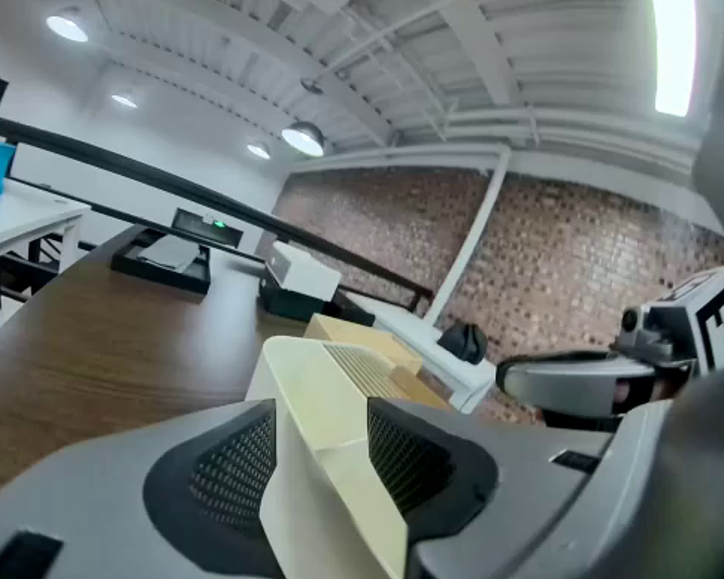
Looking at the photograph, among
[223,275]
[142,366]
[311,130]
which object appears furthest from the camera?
[311,130]

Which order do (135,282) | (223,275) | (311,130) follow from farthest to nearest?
(311,130) → (223,275) → (135,282)

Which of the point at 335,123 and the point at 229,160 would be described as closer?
the point at 335,123

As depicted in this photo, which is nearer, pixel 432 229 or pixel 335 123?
pixel 432 229

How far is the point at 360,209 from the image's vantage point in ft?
10.82

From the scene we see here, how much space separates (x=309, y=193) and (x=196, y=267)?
4.45 m

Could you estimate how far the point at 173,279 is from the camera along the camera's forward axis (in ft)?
1.30

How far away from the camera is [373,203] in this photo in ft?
10.27

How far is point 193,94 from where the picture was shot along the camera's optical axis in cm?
300.9

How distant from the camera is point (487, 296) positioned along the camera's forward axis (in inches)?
74.97

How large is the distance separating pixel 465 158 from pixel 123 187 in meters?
6.19

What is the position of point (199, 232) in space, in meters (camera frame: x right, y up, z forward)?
(-4.099, 1.468, 4.714)

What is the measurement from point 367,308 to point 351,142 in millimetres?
3922

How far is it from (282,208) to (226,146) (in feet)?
6.63

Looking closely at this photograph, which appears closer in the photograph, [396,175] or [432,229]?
[432,229]

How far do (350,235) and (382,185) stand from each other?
34.14 inches

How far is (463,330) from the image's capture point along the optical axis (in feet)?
3.60

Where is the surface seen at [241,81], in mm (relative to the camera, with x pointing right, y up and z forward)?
(-1879, 3507, 2553)

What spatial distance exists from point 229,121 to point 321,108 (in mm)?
2640

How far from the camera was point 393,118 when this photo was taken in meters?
2.73

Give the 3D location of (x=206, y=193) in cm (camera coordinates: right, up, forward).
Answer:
(-64.6, 41.2, 76.6)

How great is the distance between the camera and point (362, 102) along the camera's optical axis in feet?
8.15

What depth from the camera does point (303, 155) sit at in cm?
506.1
